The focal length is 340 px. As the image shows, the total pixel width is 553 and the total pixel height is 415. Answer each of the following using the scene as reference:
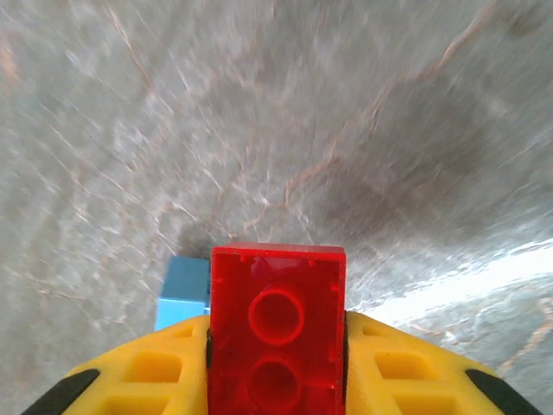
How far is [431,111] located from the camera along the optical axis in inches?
4.39

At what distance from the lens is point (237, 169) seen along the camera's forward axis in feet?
0.482

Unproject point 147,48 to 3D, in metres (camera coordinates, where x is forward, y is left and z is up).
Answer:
(0.148, 0.059, 0.069)

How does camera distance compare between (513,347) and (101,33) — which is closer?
(513,347)

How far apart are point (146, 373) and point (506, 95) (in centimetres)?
12.2

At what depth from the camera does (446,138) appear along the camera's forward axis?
0.368 ft

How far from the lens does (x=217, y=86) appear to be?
0.459ft

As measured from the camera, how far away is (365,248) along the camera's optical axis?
0.439 ft

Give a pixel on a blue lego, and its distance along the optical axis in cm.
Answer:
(183, 298), 13.8 cm

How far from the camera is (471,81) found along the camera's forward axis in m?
0.105

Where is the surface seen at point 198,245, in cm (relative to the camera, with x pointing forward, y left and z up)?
(16.8, 4.1, -2.0)

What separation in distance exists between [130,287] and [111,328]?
0.137 ft

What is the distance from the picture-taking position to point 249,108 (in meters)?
0.137

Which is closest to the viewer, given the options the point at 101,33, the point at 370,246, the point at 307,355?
the point at 307,355

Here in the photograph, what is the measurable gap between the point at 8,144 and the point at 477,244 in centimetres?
25.8

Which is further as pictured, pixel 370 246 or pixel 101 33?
pixel 101 33

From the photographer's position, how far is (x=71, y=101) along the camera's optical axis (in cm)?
17.5

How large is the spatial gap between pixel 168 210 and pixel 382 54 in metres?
0.119
